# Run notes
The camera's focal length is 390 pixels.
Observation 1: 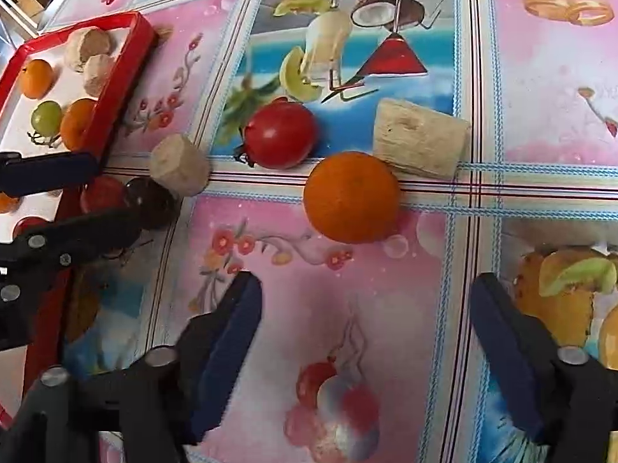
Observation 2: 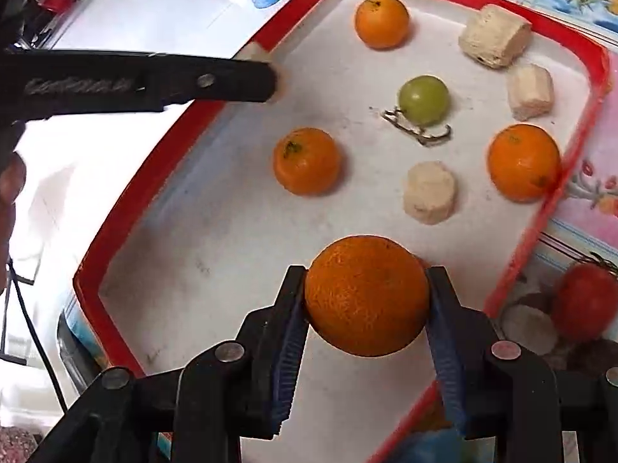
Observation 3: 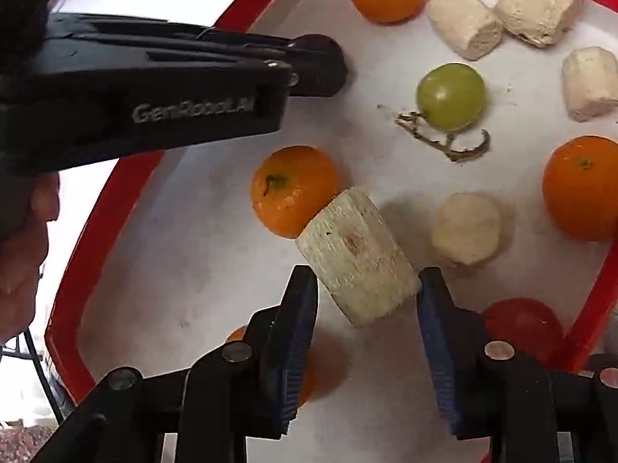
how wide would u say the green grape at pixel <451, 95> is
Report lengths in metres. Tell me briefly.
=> Just about 0.027 m.
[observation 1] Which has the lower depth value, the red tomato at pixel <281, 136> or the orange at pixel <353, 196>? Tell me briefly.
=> Going with the orange.
